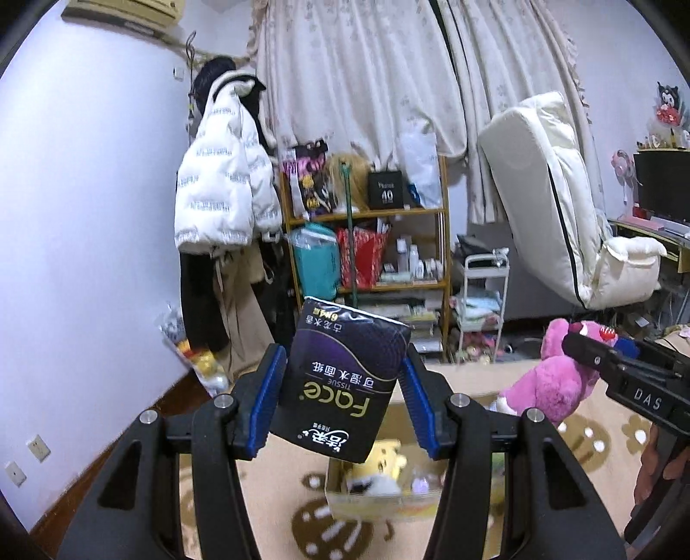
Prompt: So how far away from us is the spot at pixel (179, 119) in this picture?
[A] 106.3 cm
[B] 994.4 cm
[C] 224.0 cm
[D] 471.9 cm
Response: [A]

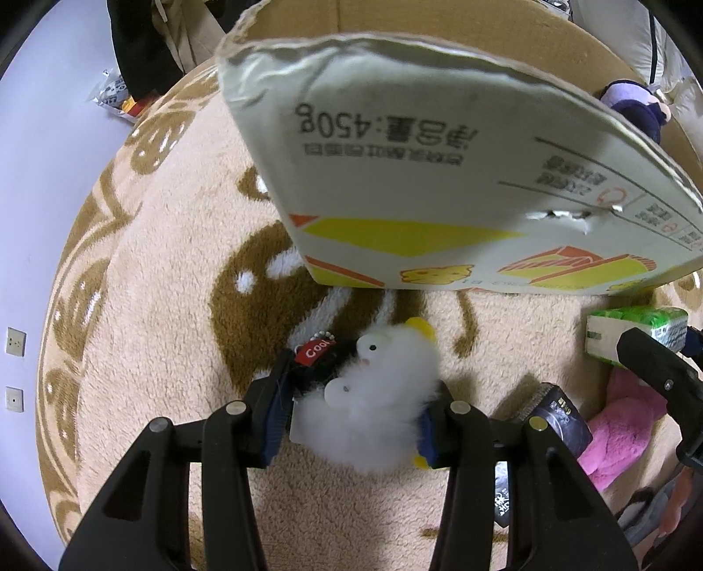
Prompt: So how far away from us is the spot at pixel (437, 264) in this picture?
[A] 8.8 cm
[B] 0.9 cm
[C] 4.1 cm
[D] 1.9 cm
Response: [A]

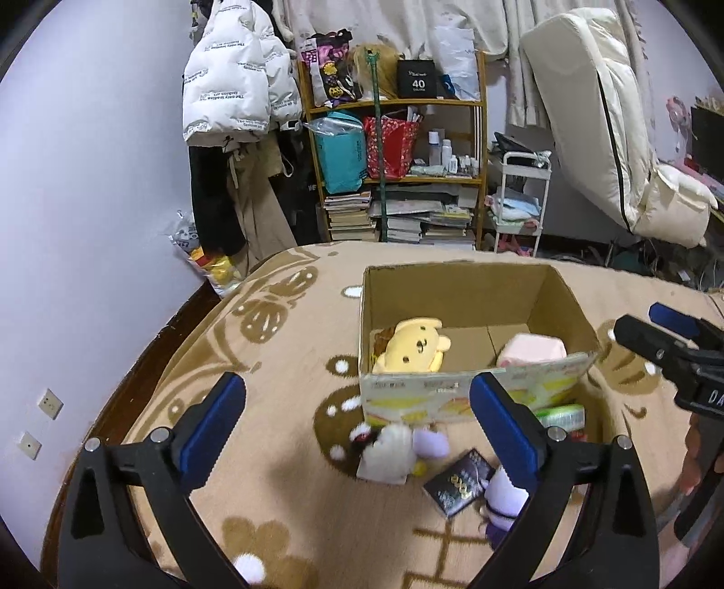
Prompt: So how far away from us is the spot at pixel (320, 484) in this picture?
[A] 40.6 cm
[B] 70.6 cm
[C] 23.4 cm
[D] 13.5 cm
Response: [C]

